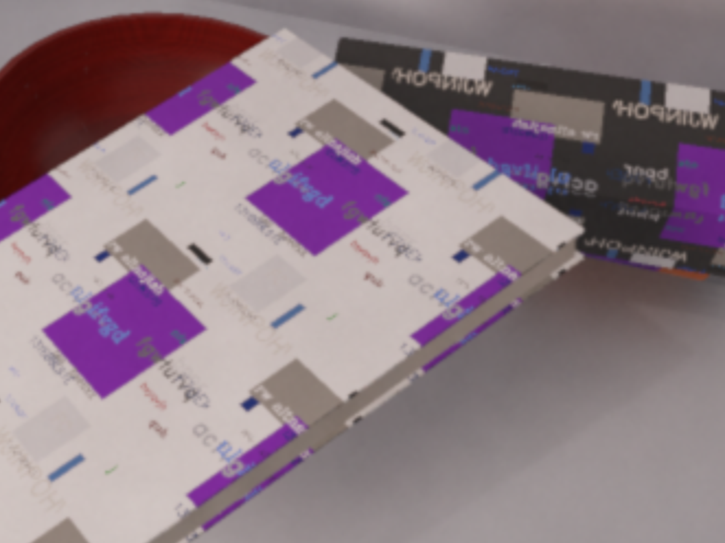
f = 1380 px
A string stretched from the book at (163, 333) to the box at (675, 165) would measure 17 centimeters.
In this image, the depth of the box at (675, 165) is roughly 45 centimeters.
From the viewpoint of this photo, point (467, 290) is 39 centimeters away.
In the depth comparison of point (721, 487) and the book at (163, 333), the closer one is the book at (163, 333).
Comparing how far point (255, 500) and point (710, 1) are from the camera, the nearer is point (255, 500).
Seen from the camera, point (106, 132) lies at a depth of 55 centimeters.
